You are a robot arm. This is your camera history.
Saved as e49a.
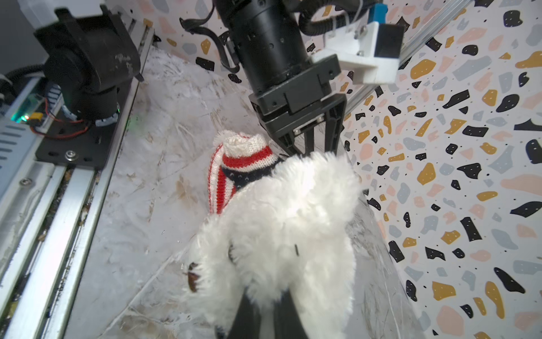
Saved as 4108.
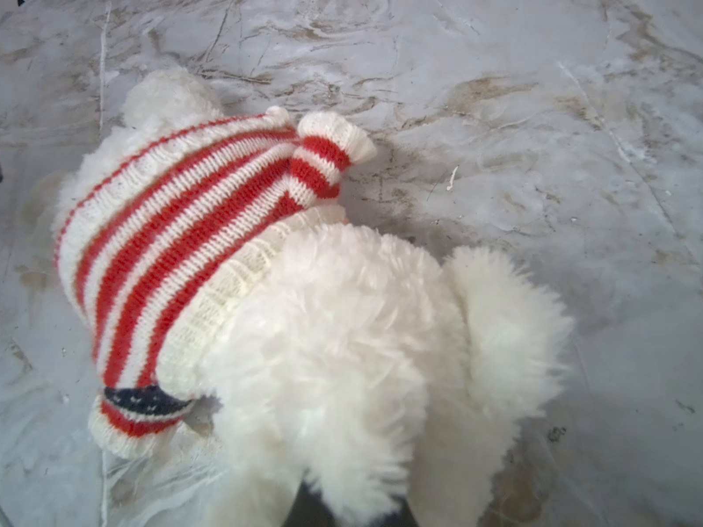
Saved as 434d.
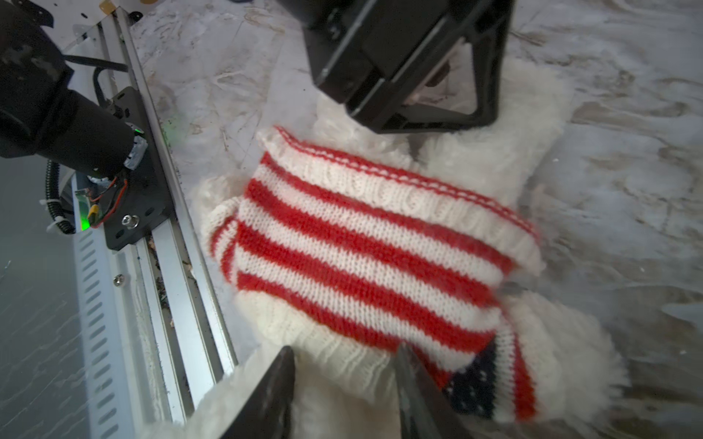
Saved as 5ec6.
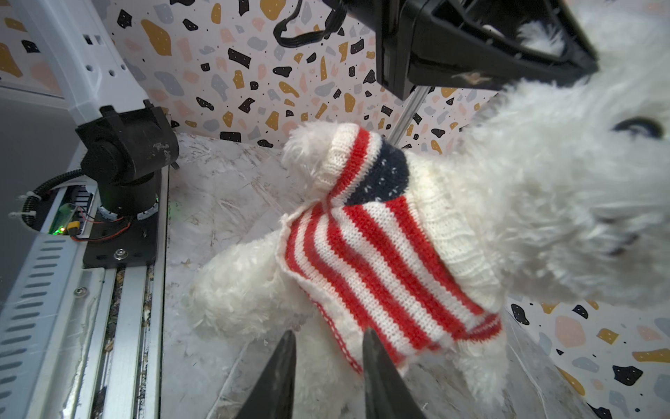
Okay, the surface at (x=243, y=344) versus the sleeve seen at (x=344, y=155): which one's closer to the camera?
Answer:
The sleeve seen at (x=344, y=155).
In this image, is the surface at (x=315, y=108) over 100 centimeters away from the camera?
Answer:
Nope.
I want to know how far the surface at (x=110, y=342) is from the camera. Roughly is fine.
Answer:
Approx. 25 centimeters.
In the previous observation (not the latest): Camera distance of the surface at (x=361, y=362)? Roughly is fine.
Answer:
Approx. 9 centimeters.
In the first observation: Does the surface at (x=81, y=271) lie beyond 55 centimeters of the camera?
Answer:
Nope.
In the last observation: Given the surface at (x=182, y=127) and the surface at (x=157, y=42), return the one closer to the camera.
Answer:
The surface at (x=157, y=42).
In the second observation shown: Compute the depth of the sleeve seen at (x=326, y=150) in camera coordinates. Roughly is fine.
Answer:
Approx. 13 centimeters.
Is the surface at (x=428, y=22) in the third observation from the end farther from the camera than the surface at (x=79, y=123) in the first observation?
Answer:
Nope.
